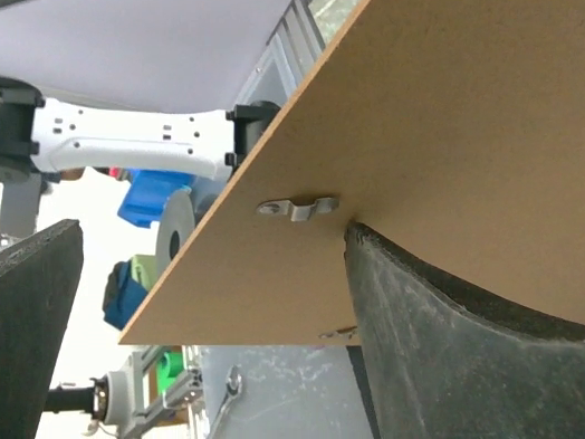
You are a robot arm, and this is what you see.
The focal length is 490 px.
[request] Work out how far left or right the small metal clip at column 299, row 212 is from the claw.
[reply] 2.5 cm to the right, approximately.
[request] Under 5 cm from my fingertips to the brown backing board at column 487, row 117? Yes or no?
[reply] No
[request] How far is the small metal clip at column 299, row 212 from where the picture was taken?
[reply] Roughly 13.7 cm.
